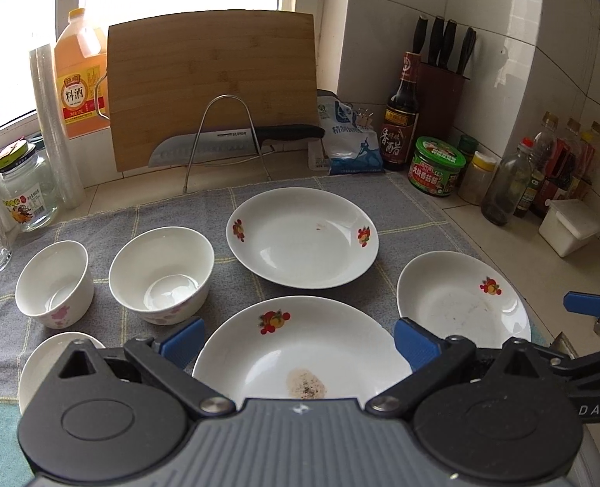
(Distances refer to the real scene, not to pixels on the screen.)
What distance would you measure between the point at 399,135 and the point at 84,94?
1.911 ft

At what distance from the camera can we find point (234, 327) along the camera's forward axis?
0.242 m

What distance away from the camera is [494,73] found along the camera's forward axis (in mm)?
397

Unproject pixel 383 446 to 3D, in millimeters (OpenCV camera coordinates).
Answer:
(17, 40, 45)

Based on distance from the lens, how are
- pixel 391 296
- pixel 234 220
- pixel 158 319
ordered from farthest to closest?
1. pixel 234 220
2. pixel 391 296
3. pixel 158 319

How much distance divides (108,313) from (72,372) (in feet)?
0.798

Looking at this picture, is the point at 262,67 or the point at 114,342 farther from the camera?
the point at 262,67

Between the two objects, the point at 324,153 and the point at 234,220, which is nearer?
the point at 234,220

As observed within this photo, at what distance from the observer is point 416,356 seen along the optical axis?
0.109 meters

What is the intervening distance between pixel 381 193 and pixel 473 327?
0.900 feet

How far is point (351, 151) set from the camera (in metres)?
0.497

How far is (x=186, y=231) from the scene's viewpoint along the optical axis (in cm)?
29.2

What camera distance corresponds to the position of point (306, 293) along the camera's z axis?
310mm

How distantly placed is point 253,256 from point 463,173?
0.450 metres

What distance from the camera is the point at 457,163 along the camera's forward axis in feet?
1.486

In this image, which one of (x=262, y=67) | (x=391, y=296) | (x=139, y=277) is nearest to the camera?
(x=139, y=277)

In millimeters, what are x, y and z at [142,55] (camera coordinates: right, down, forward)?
(-240, -290, 324)

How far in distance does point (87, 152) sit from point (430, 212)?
62.2 centimetres

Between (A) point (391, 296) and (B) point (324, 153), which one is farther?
(B) point (324, 153)

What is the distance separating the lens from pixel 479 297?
31.2cm

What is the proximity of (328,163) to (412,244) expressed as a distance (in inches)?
9.08

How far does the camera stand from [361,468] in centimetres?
4.0

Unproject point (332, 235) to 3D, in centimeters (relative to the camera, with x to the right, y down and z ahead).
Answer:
(4.2, -1.1, 37.9)
